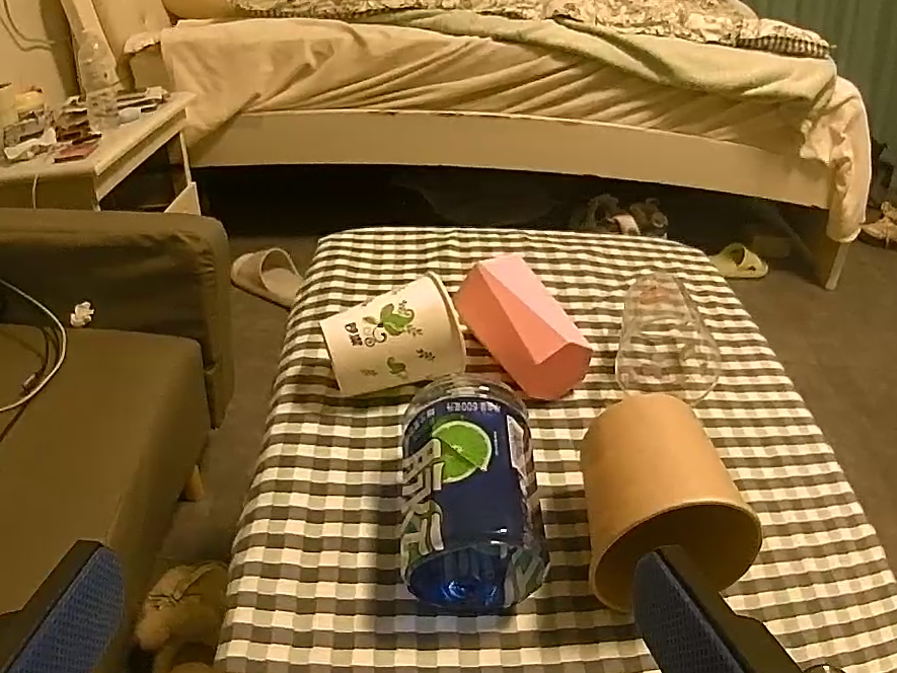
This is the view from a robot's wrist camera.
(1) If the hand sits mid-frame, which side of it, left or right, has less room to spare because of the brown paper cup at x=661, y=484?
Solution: Right
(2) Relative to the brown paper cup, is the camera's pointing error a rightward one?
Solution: No
